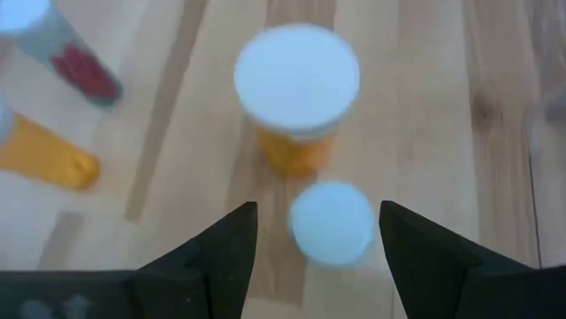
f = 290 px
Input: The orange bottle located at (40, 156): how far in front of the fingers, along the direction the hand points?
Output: 0.8 in
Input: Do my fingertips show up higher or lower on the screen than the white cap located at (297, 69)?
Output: Lower
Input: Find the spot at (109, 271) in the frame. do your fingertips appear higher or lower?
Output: Higher
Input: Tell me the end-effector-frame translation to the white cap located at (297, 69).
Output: Left by 0.2 in, then up by 2.0 in, then forward by 0.5 in
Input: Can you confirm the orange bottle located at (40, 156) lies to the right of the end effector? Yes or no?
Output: No
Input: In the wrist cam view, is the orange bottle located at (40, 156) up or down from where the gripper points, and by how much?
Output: Up by 0.6 in
